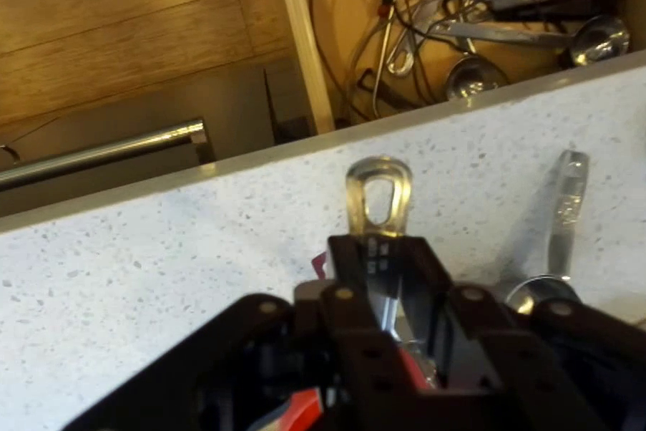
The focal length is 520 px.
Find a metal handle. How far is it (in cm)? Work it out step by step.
Pixel: (574, 160)
Endpoints: (558, 277), (575, 151)
Apparent size = sqrt((575 - 558)**2 + (277 - 151)**2) = 127 px
Real size ~ 7.0 cm
Distance from the camera = focal length * real size / apparent size = 520 * 7.0 / 127 = 28.7 cm
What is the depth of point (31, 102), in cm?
116.0
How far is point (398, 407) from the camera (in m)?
0.08
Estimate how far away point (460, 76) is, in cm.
41.5
